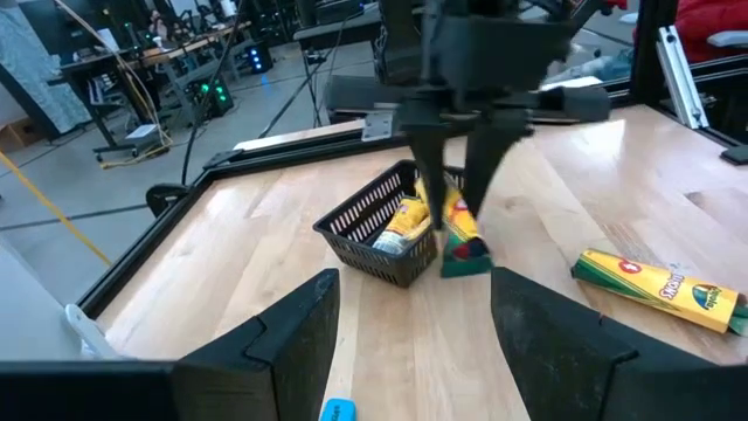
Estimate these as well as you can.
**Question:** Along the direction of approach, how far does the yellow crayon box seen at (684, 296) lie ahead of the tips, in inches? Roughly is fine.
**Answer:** about 5 in

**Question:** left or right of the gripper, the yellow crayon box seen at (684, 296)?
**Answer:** right

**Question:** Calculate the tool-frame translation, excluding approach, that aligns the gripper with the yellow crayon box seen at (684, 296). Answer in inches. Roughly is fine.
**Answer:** 8 in to the right and 3 in down

